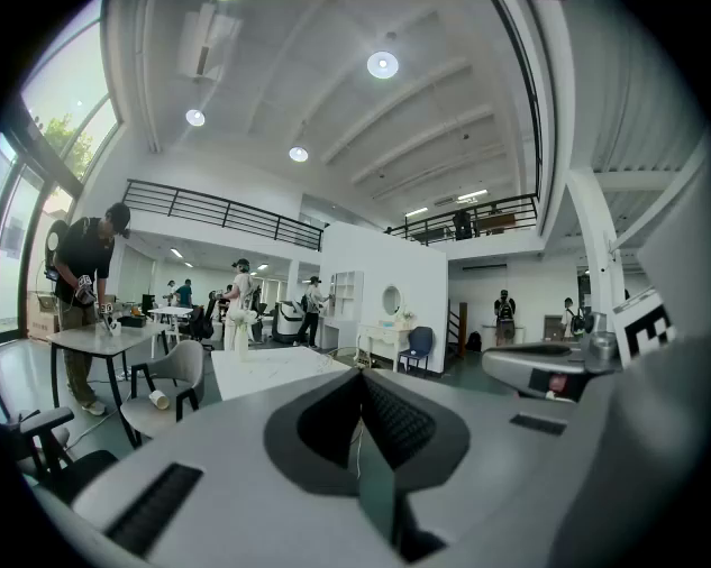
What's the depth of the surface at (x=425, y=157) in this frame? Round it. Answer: Its depth is about 4.8 meters.
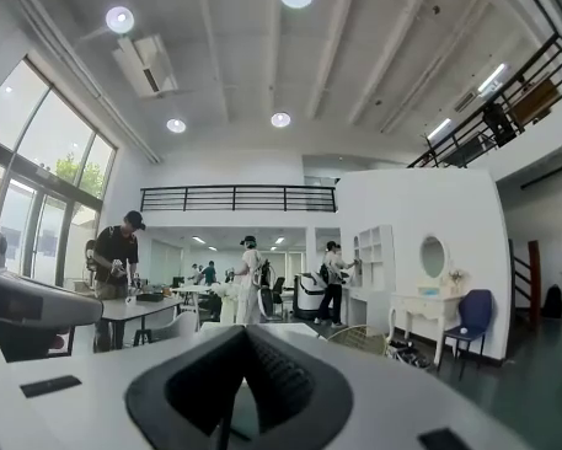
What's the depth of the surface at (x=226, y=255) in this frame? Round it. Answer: Its depth is about 7.5 meters.
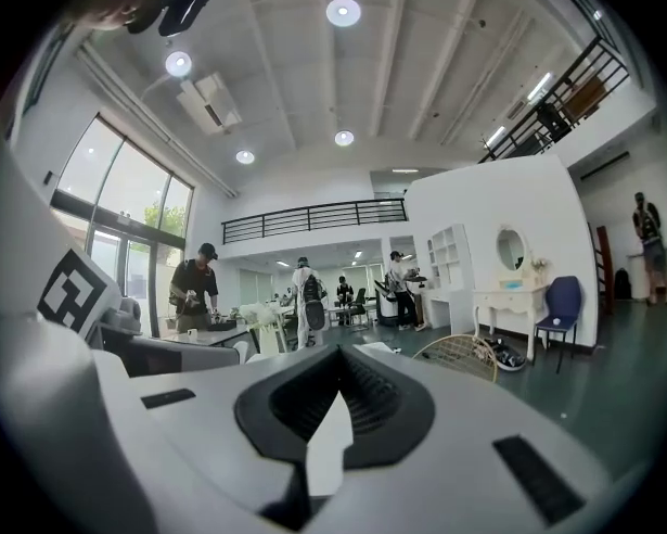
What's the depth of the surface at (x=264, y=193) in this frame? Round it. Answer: Its depth is about 5.0 meters.
